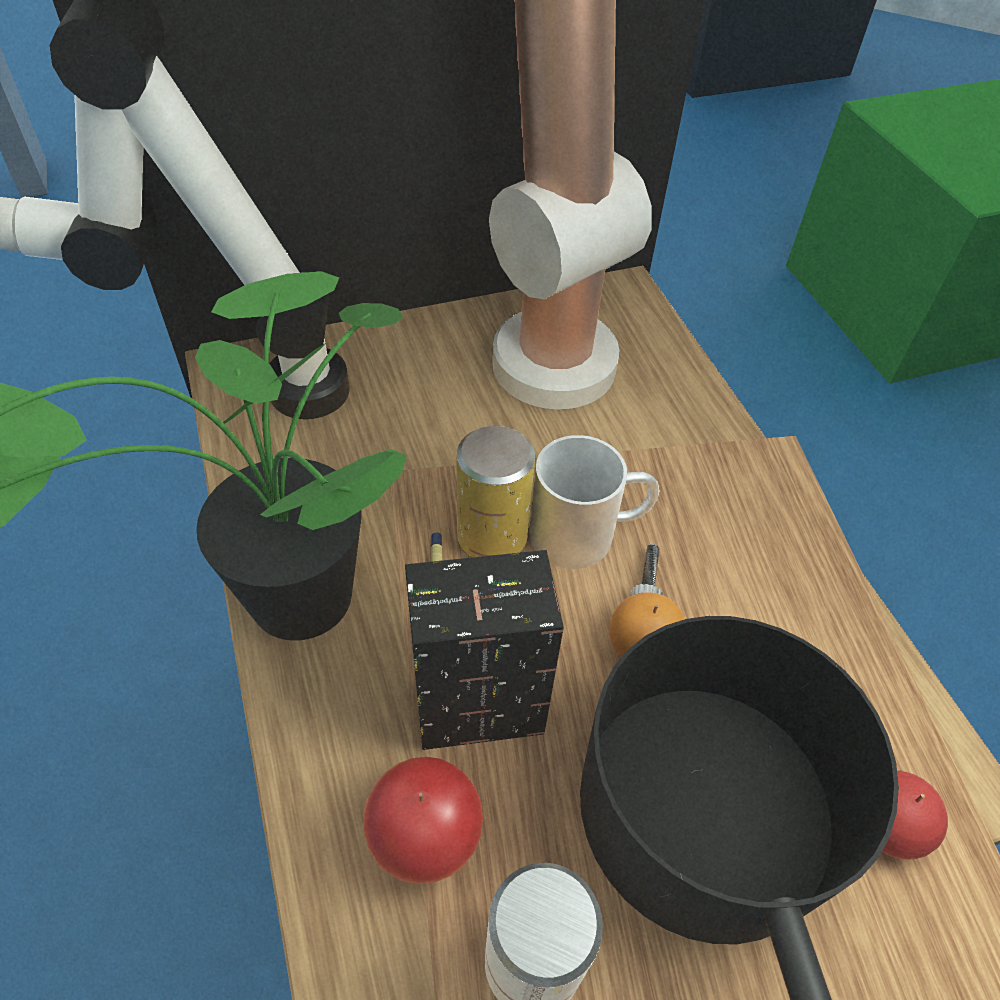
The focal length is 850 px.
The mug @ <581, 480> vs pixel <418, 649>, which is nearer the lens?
pixel <418, 649>
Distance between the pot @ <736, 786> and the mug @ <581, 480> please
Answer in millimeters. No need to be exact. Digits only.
300
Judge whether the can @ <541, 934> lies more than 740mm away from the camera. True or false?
false
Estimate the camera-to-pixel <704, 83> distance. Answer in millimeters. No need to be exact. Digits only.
2678
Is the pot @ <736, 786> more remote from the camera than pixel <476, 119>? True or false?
false
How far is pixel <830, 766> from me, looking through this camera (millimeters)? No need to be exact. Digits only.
651
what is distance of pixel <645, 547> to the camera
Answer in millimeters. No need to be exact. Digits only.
809
